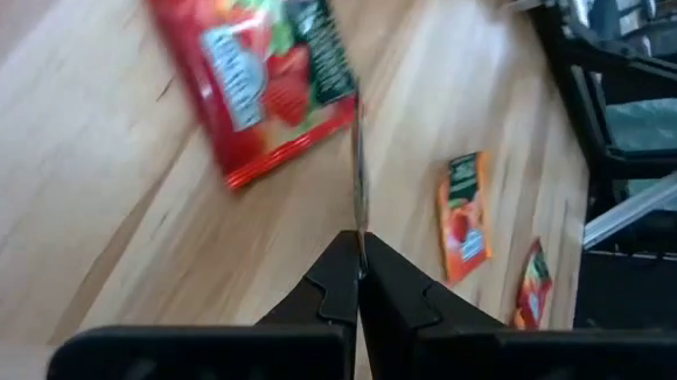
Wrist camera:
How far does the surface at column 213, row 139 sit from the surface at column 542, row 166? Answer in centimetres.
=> roughly 35.3 cm
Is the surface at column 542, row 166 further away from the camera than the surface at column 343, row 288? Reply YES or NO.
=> YES
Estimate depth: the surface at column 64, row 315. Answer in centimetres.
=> roughly 9.4 cm
